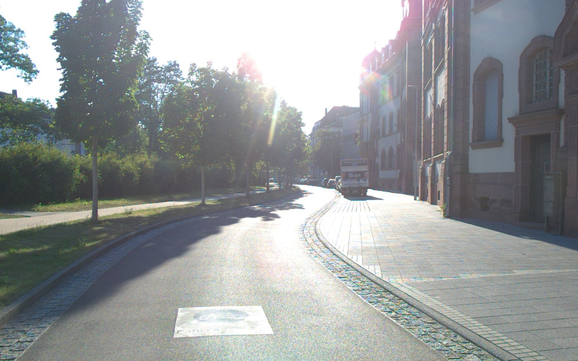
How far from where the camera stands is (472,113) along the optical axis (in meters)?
18.9

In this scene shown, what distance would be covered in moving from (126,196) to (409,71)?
99.6ft

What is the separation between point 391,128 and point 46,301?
2555 inches

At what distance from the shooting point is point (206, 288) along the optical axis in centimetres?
761

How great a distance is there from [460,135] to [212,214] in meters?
9.99

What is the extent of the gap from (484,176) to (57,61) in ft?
44.6

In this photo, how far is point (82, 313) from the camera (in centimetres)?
633

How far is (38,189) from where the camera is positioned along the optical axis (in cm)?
2307

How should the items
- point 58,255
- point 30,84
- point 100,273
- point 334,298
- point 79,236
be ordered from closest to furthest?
point 334,298, point 100,273, point 58,255, point 79,236, point 30,84

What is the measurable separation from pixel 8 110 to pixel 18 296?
5646cm

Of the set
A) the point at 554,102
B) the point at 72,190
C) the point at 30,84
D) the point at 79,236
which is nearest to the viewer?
the point at 79,236

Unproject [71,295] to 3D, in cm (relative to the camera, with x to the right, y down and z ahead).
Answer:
(-289, 146, 728)

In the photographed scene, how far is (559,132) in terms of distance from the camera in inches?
568

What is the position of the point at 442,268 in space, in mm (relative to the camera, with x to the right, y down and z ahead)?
(2534, 1391, 9088)

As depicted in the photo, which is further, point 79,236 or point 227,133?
point 227,133

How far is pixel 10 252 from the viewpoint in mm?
10339

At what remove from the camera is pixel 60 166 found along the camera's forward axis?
24.9 m

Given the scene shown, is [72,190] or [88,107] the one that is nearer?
[88,107]

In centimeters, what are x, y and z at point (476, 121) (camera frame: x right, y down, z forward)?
(630, -190, 1859)

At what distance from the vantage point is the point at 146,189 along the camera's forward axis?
3556 cm

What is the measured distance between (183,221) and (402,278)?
38.2 ft

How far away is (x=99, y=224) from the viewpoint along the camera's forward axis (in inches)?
630

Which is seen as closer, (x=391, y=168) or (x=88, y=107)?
(x=88, y=107)
